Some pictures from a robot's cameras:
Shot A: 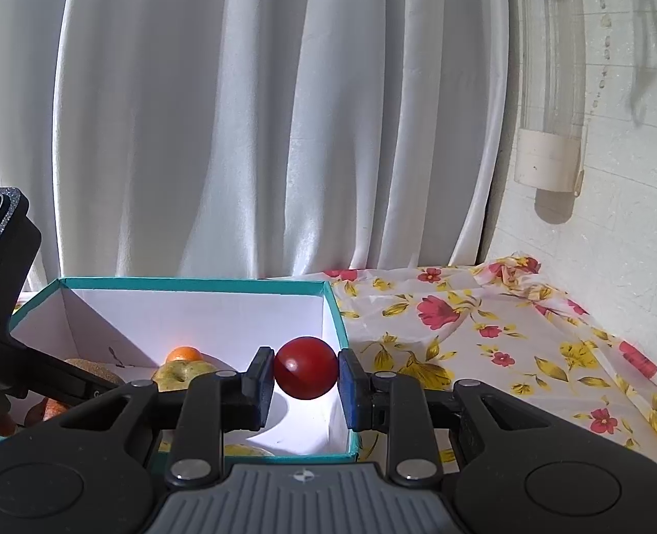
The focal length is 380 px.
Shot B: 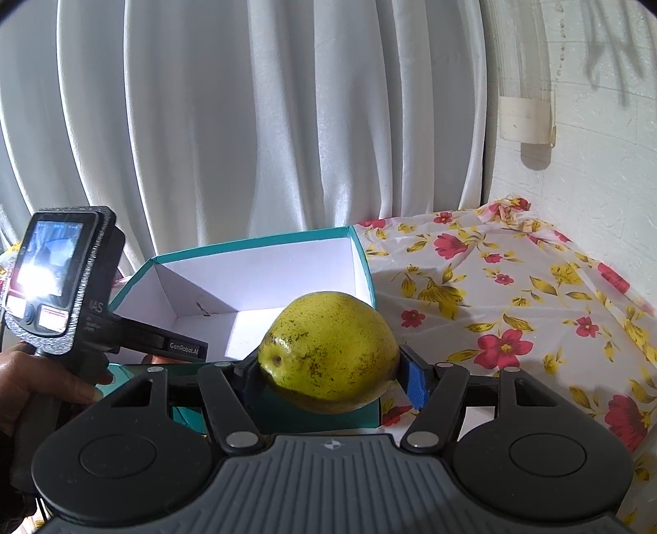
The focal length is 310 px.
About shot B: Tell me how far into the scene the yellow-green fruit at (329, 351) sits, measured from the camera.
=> 10.4 cm.
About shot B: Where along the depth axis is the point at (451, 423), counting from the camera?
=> 6.1 cm.
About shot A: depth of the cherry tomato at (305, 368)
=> 13.2 cm.
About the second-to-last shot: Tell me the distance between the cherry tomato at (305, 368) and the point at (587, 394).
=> 40.4 cm.
